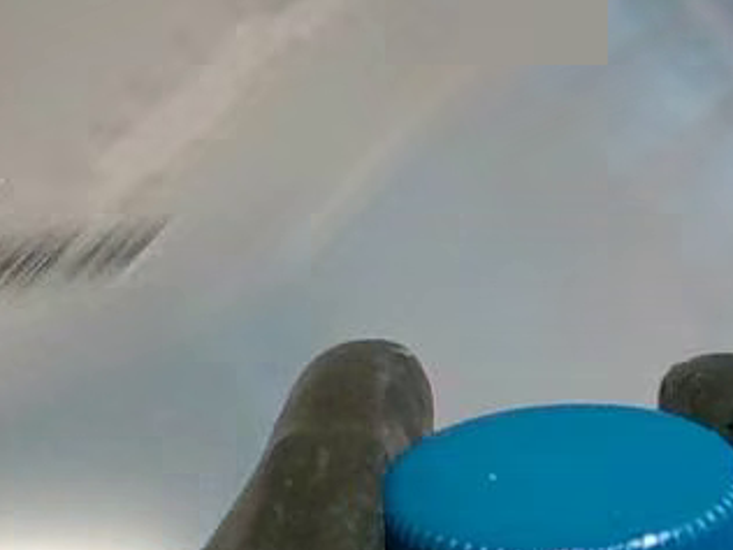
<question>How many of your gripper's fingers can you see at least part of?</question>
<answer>I can see two gripper fingers.</answer>
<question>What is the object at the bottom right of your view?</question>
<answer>It is a blue cap or lid with a ribbed edge.</answer>
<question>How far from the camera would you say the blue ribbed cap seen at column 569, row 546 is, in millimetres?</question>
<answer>61 mm</answer>
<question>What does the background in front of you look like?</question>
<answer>A blurry, pale grey, slightly shiny surface</answer>
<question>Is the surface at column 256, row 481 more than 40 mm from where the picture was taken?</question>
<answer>yes</answer>
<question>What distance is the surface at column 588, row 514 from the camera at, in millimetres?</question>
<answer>64 mm</answer>
